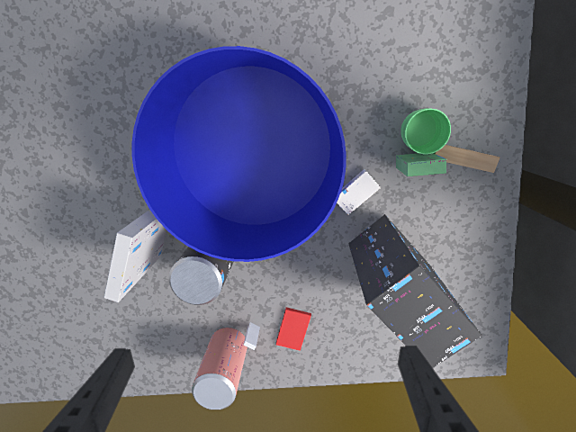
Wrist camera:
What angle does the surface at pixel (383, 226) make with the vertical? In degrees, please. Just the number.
0
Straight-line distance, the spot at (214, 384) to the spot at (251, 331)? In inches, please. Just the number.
4
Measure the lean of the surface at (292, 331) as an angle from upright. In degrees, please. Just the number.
90
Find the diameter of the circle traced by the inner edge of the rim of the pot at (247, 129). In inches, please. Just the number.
10
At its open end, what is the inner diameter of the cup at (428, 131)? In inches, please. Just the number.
2
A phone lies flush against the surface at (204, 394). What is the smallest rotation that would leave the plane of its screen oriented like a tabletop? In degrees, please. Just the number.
0
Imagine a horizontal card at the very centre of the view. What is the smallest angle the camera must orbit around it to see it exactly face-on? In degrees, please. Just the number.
18
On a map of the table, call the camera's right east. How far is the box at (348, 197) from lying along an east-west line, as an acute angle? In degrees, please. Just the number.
43
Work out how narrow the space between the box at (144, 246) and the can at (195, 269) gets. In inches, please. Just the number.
2
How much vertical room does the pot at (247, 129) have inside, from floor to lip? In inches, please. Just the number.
4
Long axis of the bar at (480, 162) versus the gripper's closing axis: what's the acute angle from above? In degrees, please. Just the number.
13
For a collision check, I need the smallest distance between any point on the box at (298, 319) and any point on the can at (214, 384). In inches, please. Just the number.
2
